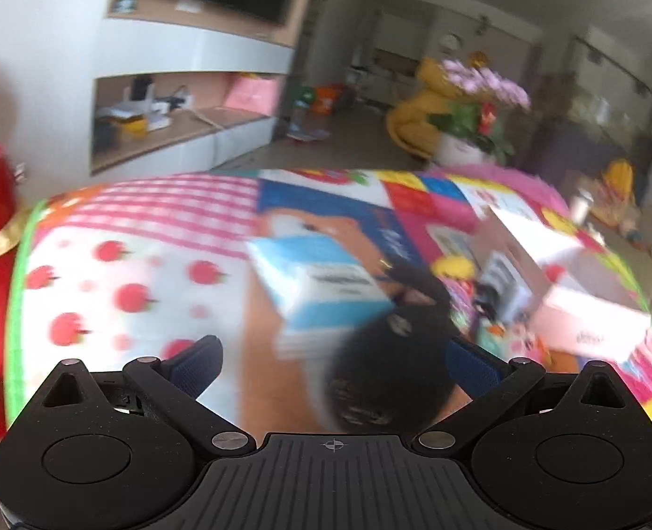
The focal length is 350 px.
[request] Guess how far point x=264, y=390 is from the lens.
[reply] 20 cm.
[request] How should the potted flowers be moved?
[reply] Hold them by the pot and keep it upright so the blooms aren't crushed.
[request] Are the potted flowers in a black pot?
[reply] No, the pot is white.
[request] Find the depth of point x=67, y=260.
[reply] 23 cm.
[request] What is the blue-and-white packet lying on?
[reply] the colourful patterned cloth
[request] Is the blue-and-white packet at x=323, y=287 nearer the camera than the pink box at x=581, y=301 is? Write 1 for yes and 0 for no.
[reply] 1
